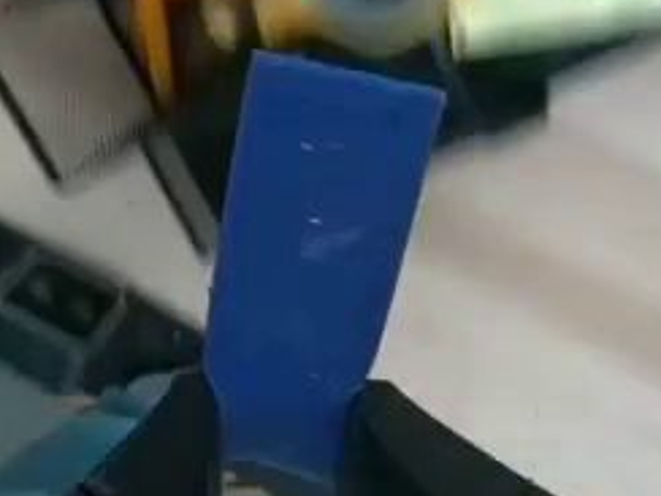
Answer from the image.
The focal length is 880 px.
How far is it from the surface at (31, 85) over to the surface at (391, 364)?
It comes to 178 millimeters.

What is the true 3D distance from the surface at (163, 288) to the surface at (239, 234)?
About 269 millimeters apart.

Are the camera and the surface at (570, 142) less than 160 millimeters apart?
No

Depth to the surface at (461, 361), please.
I'd say 349 millimeters.

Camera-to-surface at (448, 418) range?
Estimated at 359 millimeters.

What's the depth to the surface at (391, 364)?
The depth is 354 millimeters.

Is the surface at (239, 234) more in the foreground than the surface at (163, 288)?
Yes

